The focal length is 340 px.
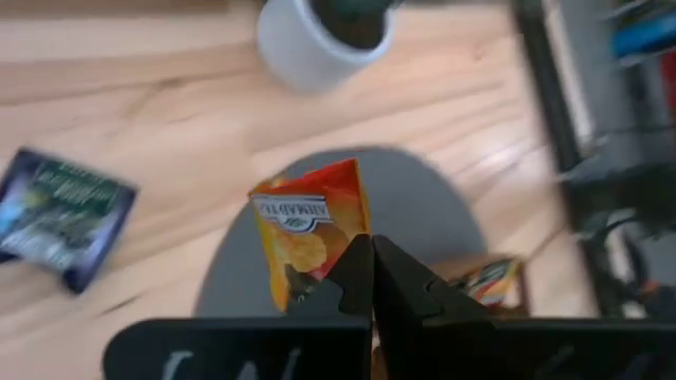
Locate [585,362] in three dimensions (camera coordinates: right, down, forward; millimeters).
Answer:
(26, 18, 36)

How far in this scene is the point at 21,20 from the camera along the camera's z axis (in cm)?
20.7

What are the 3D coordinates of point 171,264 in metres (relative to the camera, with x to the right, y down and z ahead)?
(-0.118, 0.050, 0.238)

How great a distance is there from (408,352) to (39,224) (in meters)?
0.223

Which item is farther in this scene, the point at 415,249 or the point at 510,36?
the point at 510,36

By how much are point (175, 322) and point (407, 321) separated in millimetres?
43

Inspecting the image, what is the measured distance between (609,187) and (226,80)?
598mm

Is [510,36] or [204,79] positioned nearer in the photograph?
[204,79]

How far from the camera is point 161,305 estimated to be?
231 millimetres

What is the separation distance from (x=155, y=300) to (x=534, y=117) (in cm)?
59.2

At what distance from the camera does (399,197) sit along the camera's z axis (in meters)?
0.364

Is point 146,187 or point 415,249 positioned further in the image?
point 415,249

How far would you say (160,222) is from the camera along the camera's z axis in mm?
236

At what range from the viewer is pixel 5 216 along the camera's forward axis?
0.603 ft

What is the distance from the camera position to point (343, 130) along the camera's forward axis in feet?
1.103

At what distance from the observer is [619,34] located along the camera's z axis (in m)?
3.416

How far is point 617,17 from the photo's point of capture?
3462 millimetres
